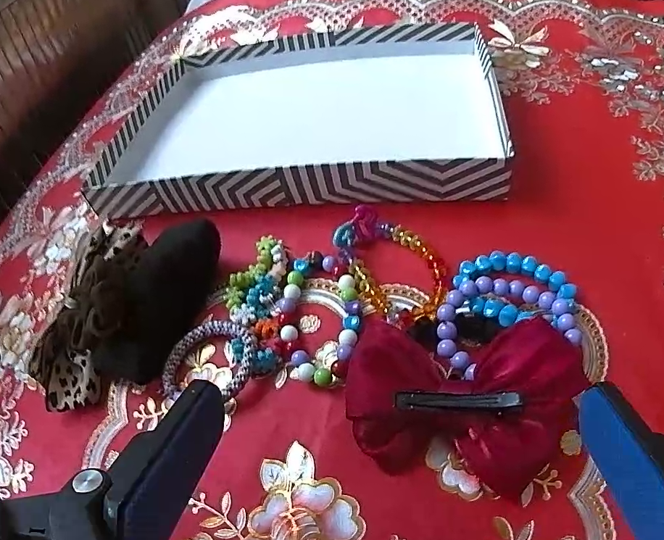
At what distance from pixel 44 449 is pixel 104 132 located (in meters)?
0.370

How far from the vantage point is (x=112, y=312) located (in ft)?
0.727

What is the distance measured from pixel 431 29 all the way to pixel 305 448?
1.270ft

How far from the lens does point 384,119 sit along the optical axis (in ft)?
1.146

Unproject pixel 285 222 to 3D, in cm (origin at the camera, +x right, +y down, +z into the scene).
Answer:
(-3.2, -3.2, 29.9)

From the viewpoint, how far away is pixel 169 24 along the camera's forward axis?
0.780m

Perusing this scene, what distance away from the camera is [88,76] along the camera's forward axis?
63.3 cm

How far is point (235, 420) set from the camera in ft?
0.723

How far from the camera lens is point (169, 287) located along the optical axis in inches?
9.85

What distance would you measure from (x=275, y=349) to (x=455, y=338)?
0.309 feet

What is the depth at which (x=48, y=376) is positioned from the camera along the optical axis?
9.45 inches

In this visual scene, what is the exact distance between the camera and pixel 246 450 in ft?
0.688

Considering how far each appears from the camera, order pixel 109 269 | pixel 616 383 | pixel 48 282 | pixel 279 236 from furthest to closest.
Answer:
pixel 48 282
pixel 279 236
pixel 109 269
pixel 616 383

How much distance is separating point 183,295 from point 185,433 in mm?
172

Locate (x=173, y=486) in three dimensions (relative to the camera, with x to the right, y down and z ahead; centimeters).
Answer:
(-3.6, 4.7, 8.6)

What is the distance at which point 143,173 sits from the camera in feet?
1.239

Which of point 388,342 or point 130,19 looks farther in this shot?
point 130,19

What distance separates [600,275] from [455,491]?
0.147m

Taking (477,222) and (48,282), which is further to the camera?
(48,282)

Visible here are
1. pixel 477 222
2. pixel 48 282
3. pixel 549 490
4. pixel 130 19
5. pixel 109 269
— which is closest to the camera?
pixel 549 490

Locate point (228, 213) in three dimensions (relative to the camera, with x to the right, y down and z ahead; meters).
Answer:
(-0.075, -0.040, 0.316)

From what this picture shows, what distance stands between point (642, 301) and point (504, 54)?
306 mm

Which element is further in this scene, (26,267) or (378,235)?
(26,267)
